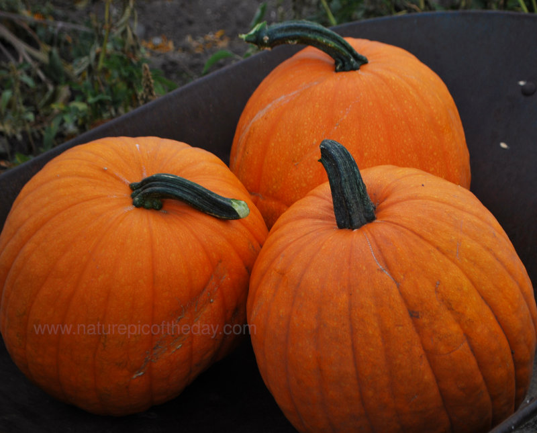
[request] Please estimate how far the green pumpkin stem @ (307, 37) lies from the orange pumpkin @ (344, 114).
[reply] 0.110 metres
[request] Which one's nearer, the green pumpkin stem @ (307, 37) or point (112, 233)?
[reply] point (112, 233)
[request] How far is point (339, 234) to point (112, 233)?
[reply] 0.226 metres
